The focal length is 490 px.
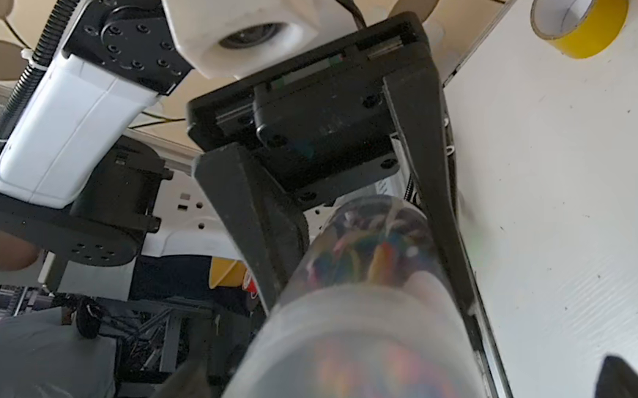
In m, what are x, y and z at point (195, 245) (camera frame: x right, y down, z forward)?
(-0.111, 0.036, 0.496)

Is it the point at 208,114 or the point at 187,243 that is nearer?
the point at 208,114

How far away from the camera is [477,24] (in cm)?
70.6

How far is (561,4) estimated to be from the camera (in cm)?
49.7

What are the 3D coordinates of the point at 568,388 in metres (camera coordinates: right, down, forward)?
(0.222, 0.153, 0.439)

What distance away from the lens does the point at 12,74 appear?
75.9cm

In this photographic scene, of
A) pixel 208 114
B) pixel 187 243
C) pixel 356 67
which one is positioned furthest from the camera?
pixel 187 243

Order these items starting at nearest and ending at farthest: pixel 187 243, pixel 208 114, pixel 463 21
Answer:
pixel 208 114, pixel 187 243, pixel 463 21

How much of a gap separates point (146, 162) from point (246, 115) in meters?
0.309

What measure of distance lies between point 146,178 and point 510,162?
15.19 inches

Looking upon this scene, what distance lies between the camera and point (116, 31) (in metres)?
0.267

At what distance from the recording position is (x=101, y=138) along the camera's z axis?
1.138 feet

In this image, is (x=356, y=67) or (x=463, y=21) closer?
(x=356, y=67)

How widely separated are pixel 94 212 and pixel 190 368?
378mm

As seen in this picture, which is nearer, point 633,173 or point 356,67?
point 356,67

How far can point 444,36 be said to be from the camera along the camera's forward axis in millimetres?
720

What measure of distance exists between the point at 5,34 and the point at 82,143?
483mm

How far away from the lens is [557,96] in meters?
0.507

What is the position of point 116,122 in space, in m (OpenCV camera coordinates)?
(-0.126, -0.048, 0.331)

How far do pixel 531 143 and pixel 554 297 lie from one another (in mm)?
158

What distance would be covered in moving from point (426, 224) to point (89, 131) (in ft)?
0.861

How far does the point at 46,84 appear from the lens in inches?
12.18

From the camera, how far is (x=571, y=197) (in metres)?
0.467
